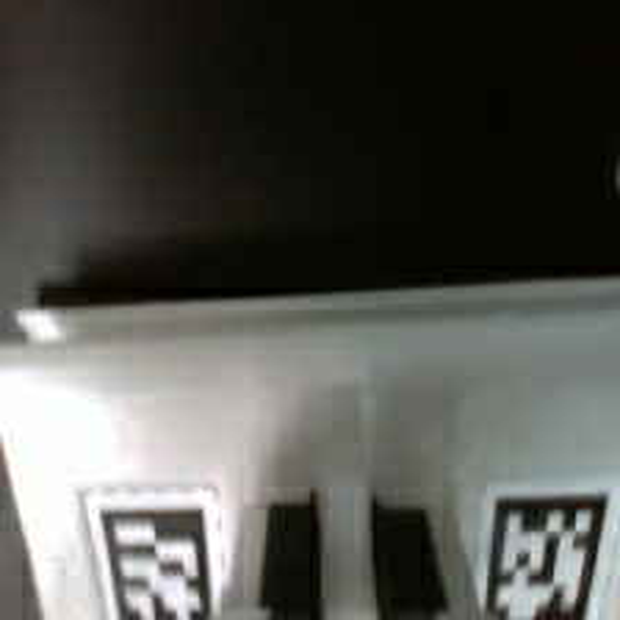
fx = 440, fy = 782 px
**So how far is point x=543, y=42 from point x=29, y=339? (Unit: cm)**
Straight line: 9.4 cm.

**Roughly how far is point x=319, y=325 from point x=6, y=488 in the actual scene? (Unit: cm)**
approx 7.9 cm

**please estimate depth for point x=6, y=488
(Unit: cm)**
Roughly 10.0 cm.

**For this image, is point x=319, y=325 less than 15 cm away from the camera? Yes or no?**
Yes

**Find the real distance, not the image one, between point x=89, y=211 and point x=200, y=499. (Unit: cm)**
It comes to 3.7 cm.

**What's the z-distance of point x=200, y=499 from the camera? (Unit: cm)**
Point x=200, y=499 sits about 7.8 cm away.

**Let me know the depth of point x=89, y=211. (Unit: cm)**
It's roughly 8.2 cm from the lens.

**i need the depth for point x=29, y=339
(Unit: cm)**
Estimated at 7.9 cm.

